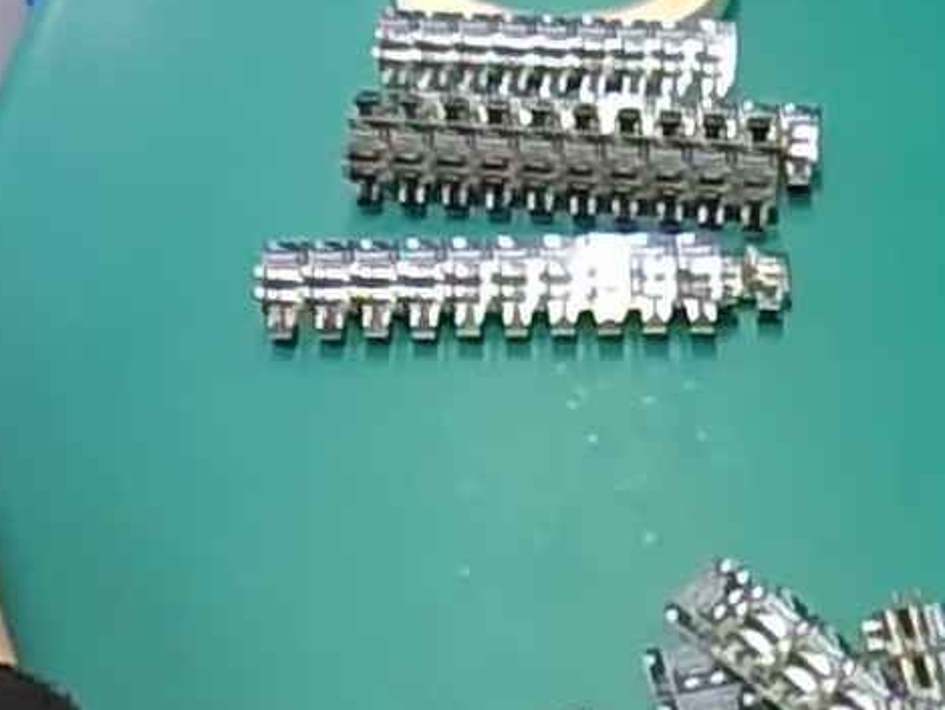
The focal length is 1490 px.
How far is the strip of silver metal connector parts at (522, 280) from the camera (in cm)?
35.7
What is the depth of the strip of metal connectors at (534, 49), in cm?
41.2
